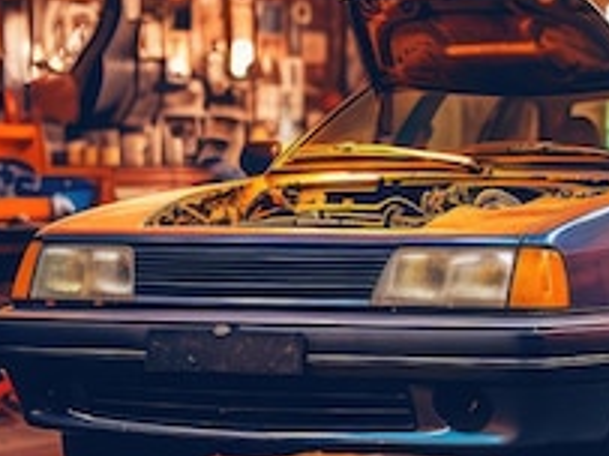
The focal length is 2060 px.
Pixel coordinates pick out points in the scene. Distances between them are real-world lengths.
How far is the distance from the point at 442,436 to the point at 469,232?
0.58 meters

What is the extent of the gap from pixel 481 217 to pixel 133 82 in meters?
9.03

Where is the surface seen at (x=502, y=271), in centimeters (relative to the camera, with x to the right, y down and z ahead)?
(56, 12, 576)

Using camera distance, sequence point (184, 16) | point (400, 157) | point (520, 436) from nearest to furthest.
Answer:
point (520, 436), point (400, 157), point (184, 16)

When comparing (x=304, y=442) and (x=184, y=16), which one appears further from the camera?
(x=184, y=16)

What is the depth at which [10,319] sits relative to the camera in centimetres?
638

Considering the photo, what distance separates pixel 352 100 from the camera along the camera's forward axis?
753 cm

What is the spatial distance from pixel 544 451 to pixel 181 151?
10026 millimetres

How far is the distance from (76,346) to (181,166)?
9016 millimetres

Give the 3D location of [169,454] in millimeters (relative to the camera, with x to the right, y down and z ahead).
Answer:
(-439, 743, 6823)

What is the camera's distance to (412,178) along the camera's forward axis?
21.6 ft

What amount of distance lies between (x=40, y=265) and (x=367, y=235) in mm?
1171

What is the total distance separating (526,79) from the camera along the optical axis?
23.7 feet

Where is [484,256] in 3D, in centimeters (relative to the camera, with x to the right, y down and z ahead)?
(51, 8, 578)

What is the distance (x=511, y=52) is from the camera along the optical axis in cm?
709

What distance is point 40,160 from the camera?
45.0 ft

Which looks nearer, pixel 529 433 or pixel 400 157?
pixel 529 433

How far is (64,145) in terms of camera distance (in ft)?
47.3

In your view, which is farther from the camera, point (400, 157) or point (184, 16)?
point (184, 16)

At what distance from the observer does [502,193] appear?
21.2ft

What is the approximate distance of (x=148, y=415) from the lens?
618 centimetres

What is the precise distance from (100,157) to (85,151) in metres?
0.17

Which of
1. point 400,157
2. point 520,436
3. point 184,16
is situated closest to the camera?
point 520,436
